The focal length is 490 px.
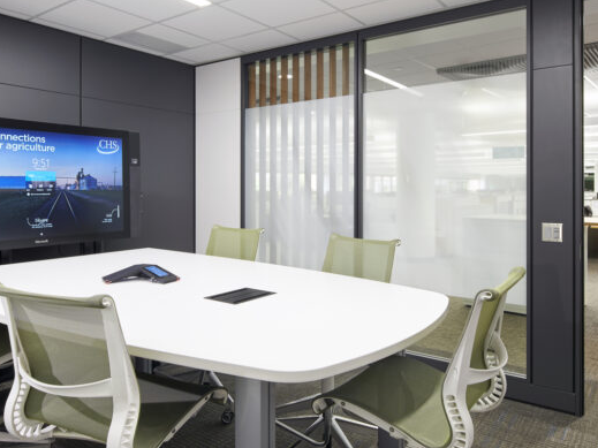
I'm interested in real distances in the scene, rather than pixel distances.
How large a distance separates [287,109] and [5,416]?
353cm

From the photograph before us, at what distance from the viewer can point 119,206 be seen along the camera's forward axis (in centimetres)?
404

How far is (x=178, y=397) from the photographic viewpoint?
1698 millimetres

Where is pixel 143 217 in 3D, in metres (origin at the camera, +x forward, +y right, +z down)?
(4.59, -1.49, -0.07)

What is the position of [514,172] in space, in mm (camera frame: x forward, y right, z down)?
(3441, 1494, -360)

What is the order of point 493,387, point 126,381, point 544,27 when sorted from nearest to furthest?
point 126,381, point 493,387, point 544,27

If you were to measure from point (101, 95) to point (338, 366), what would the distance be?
149 inches

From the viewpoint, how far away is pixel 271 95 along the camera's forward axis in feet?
15.2

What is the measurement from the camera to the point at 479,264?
11.8ft

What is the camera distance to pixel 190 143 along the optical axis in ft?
16.7

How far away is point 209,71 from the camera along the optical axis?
5037 mm

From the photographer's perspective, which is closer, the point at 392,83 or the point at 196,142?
the point at 392,83

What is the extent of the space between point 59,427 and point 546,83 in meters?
3.33

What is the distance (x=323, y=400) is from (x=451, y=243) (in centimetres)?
226

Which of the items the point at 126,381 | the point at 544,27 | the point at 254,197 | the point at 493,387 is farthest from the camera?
the point at 254,197

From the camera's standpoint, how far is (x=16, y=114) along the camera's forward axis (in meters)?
3.67

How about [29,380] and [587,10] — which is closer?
[29,380]

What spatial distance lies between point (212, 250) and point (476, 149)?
2.09 meters

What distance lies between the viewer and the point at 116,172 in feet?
13.2

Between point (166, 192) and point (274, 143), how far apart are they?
3.97 ft

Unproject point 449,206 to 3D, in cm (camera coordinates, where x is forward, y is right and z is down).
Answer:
(372, 114, -13)

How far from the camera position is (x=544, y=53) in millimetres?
3245

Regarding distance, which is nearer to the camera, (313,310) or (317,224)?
(313,310)
